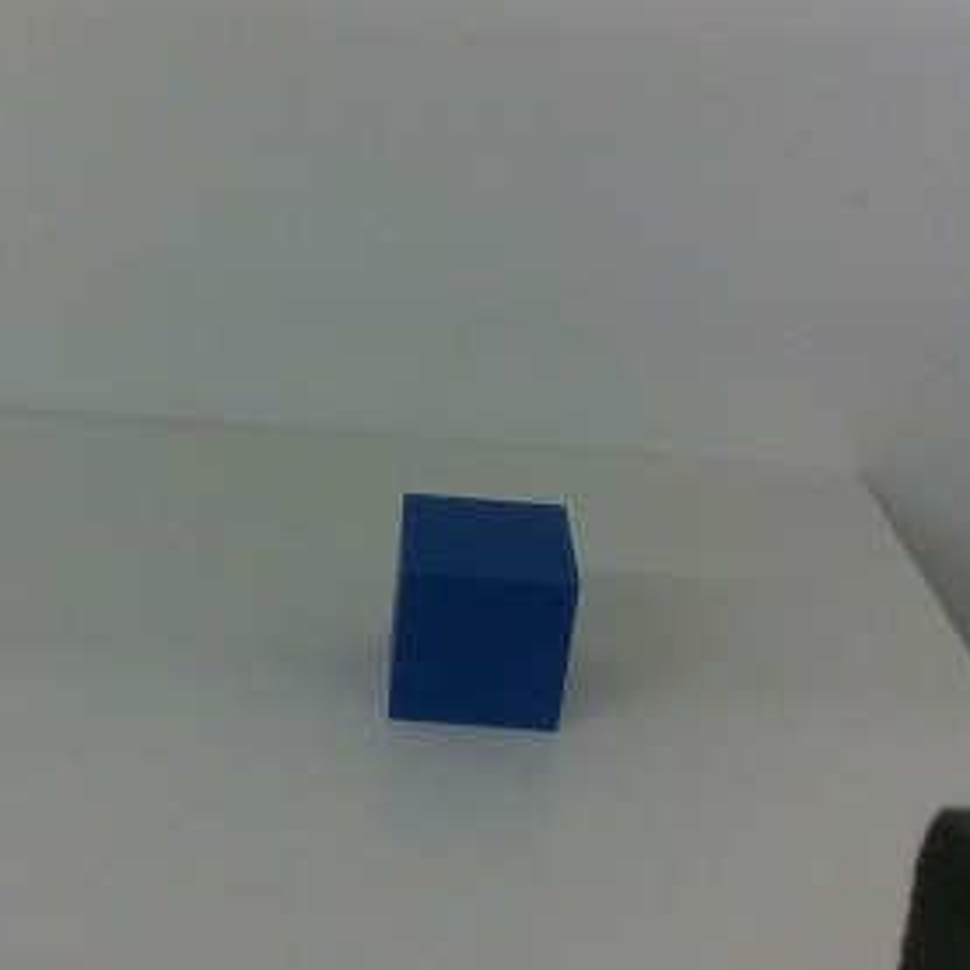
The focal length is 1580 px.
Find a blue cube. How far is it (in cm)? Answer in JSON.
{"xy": [488, 562], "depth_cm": 44.2}
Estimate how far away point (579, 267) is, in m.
0.624
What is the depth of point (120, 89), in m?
0.598
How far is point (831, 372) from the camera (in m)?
0.641
